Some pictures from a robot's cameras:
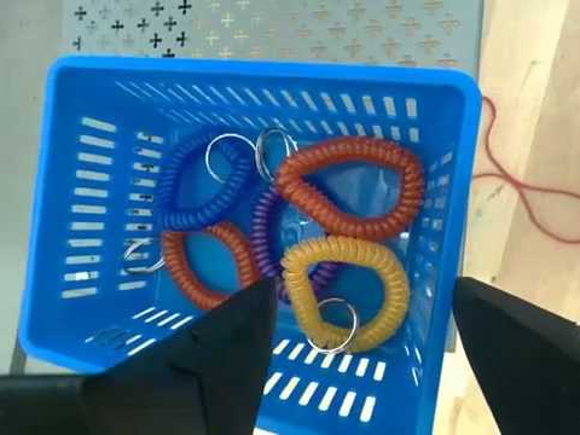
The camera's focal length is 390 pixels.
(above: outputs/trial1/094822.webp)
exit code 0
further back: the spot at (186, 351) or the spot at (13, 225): spot at (13, 225)
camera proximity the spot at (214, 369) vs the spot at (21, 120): spot at (214, 369)
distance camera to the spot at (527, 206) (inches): 10
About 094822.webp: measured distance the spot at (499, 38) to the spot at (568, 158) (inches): 4
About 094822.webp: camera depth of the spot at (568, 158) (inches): 10
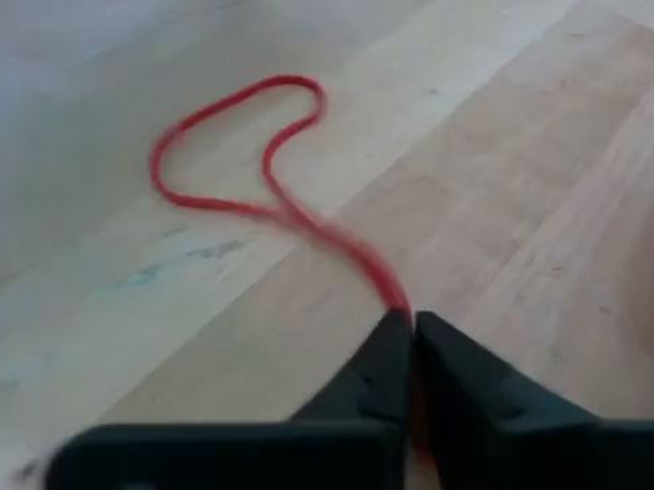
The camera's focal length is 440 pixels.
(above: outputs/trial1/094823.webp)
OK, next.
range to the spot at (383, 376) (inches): 3
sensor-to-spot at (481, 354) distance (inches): 3
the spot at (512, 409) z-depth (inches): 2
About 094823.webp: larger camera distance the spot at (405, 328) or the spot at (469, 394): spot at (405, 328)
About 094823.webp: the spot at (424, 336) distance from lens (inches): 3
